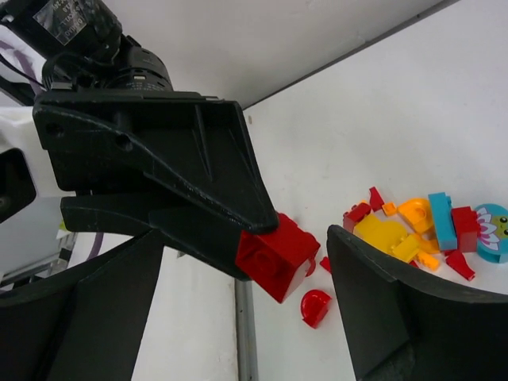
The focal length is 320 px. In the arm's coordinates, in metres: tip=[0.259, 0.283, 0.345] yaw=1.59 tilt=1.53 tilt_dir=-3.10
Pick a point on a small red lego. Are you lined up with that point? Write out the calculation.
Small red lego: at (275, 258)
Where the gripper would land if lowered straight down: (244, 233)
Offset right in the image ≈ 0.014 m
Offset up in the image ≈ -0.014 m
Image right, in the arm's axes = (cos(yaw), sin(yaw)) = (cos(1.59), sin(1.59)) = (-0.019, 1.000)
Image up, in the arm's axes = (-sin(yaw), cos(yaw)) = (-1.000, -0.019)
Move = offset right * image right + offset up * image up = 0.014 * (-0.019, 1.000) + (-0.014) * (-1.000, -0.019) = (0.014, 0.014) m
Target = tip + move = (0.259, 0.283) + (0.014, 0.014) = (0.273, 0.297) m
Length of the move = sqrt(0.014^2 + 0.014^2) = 0.01980 m
Lined up (within 0.02 m)? 0.01980 < 0.02, so yes
